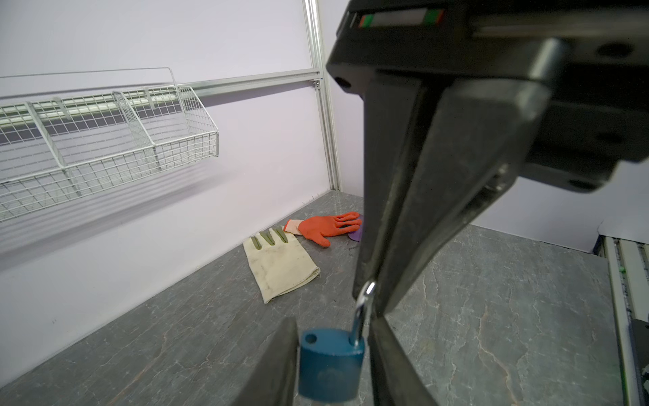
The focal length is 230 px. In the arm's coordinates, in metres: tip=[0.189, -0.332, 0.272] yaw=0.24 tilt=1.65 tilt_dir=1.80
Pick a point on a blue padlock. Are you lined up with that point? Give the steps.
Blue padlock: pixel (332, 348)
Where the gripper would land if lowered vertically: (326, 331)
Error right in the image ~ 0.003 m
Error up in the image ~ -0.010 m
Image right, in the arm's axes = (cos(yaw), sin(yaw)) = (cos(0.24), sin(0.24)) = (0.971, 0.238)
Image up, in the arm's axes = (-sin(yaw), cos(yaw)) = (-0.238, 0.971)
Move = error right * image right + error up * image up = 0.003 * (0.971, 0.238) + (-0.010) * (-0.238, 0.971) = (0.005, -0.009) m
Goal = tip + move = (0.189, -0.332) + (0.005, -0.009) = (0.194, -0.341) m
Distance to move = sqrt(0.005**2 + (-0.009)**2) = 0.010 m
Lined up (within 0.02 m)? 0.010 < 0.02, so yes
